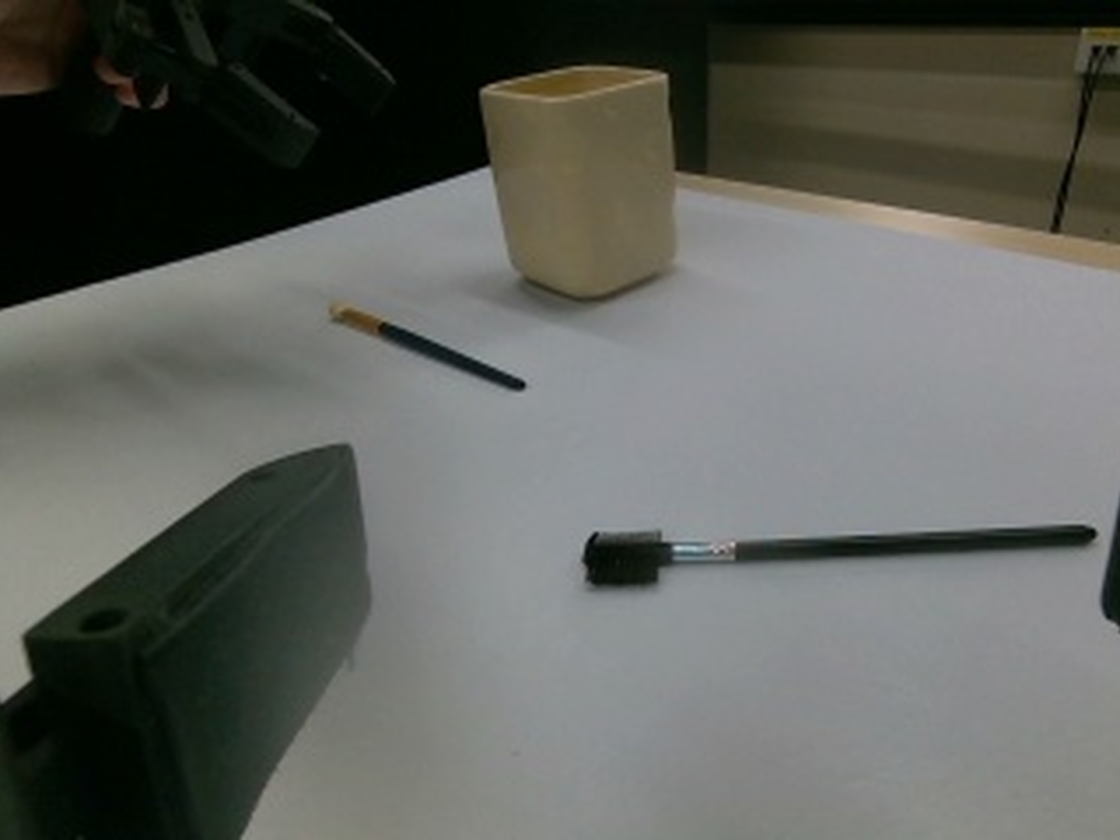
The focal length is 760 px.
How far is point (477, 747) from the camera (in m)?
0.196
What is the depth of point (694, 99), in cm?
138.0
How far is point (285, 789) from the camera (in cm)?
18.9
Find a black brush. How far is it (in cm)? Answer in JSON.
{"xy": [624, 554], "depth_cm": 24.5}
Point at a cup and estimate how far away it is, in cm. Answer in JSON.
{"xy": [579, 145], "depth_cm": 37.7}
